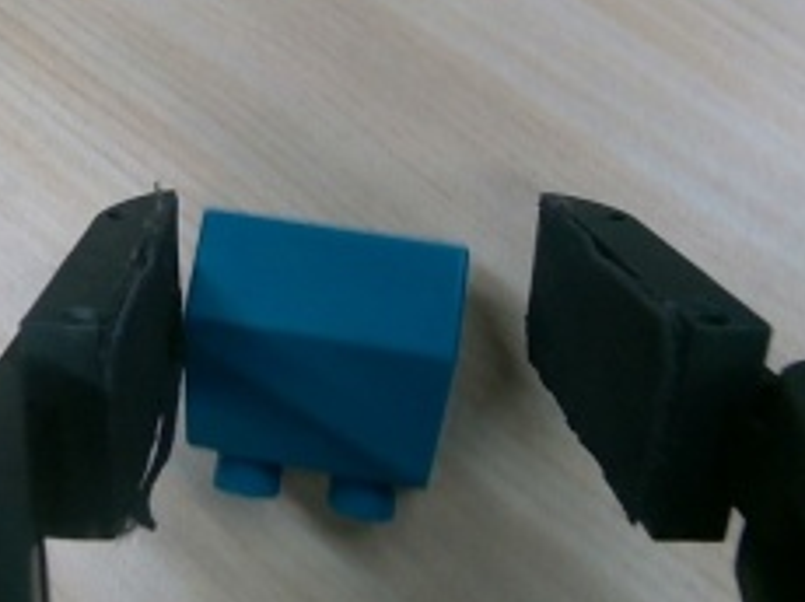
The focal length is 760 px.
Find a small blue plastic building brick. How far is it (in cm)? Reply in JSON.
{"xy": [327, 348], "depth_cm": 8.3}
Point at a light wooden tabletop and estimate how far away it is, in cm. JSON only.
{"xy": [603, 26], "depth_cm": 12.7}
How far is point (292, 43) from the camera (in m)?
0.131
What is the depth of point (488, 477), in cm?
11.1
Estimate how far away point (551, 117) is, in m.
0.123
